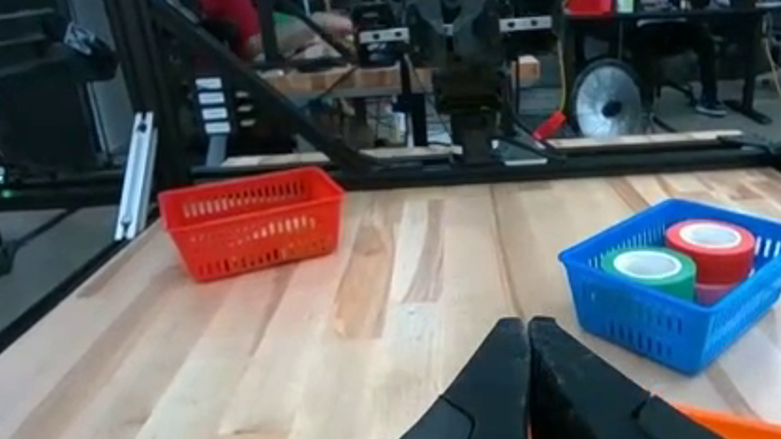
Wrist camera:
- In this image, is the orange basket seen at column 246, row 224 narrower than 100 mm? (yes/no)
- no
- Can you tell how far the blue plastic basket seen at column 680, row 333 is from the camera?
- roughly 367 mm
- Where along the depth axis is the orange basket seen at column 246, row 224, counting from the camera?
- roughly 522 mm
